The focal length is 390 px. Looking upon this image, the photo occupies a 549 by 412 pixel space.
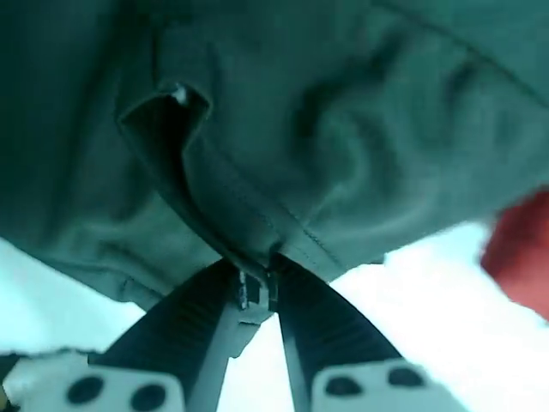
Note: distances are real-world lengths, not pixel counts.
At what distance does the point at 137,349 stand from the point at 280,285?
0.148 feet

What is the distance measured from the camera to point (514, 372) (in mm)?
202

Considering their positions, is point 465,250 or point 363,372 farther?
point 465,250

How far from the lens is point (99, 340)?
232 mm

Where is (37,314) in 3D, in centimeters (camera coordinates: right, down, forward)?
(-13.4, 6.6, 22.6)

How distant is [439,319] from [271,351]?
0.090 meters

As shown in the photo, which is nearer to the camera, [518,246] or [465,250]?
[518,246]

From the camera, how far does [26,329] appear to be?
0.235 m

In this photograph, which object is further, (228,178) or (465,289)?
(465,289)

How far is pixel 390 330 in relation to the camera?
0.647 feet

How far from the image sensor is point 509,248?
13.9cm

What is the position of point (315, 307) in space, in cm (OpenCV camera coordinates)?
(1.2, 2.9, 10.5)

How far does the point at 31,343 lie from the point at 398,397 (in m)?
0.247

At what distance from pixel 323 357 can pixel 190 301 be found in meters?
0.040

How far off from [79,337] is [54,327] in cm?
1.5

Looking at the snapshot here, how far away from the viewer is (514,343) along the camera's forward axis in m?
0.191

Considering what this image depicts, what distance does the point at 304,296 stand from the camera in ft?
0.364

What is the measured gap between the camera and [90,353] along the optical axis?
0.782 ft

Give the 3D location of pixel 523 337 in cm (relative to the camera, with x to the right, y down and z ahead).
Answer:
(12.3, 6.6, 18.8)

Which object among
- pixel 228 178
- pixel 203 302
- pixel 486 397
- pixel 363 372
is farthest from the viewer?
pixel 486 397

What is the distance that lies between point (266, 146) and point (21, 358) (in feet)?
0.737

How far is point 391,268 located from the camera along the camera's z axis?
17.5 centimetres

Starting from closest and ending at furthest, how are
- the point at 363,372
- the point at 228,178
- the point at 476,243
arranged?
1. the point at 363,372
2. the point at 228,178
3. the point at 476,243
